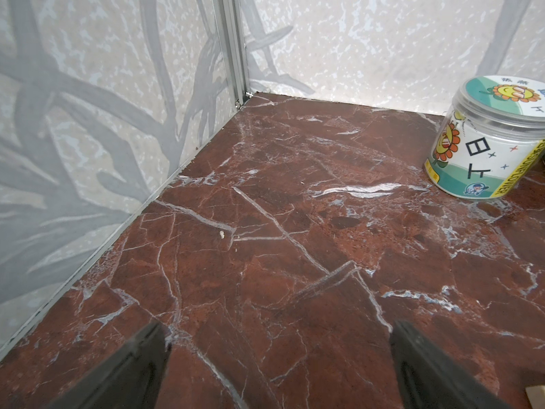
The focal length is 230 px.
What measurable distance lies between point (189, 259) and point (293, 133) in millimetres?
218

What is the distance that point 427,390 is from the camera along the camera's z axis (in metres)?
0.073

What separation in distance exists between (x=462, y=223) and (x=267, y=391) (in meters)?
0.218

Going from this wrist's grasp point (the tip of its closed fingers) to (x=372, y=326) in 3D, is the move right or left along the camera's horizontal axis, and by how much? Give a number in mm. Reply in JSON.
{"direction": "right", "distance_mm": 70}

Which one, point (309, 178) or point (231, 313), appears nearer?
point (231, 313)

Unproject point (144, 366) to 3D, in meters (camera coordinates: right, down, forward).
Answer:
(-0.046, 0.055, 0.084)

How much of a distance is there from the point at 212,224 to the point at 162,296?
74 mm

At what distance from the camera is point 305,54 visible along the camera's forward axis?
39.5cm

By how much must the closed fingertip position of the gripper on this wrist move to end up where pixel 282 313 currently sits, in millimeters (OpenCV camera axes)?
(5, 28, 80)

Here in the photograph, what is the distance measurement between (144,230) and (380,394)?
236 millimetres

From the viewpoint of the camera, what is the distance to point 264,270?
19.9cm

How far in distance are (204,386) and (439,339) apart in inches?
6.36

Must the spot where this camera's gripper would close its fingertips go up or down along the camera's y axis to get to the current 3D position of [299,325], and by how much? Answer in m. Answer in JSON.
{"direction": "down", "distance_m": 0.033}

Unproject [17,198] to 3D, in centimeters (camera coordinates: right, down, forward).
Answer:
(-22.8, -0.5, 20.9)

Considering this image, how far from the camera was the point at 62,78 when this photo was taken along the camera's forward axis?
0.218m

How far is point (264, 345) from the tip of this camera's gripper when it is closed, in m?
0.080

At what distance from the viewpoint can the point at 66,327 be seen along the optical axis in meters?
0.180

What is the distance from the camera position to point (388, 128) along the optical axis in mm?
325

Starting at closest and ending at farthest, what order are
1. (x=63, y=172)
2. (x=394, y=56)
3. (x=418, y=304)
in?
(x=418, y=304) < (x=63, y=172) < (x=394, y=56)

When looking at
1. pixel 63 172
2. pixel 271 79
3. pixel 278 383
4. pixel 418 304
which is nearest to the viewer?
pixel 278 383

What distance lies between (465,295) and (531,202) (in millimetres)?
141

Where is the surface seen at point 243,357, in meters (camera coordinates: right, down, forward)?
(-0.020, 0.098, 0.158)

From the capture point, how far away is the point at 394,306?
0.563ft

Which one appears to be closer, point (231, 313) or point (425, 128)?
point (231, 313)

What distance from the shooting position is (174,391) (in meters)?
0.149

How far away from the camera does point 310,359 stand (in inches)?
6.09
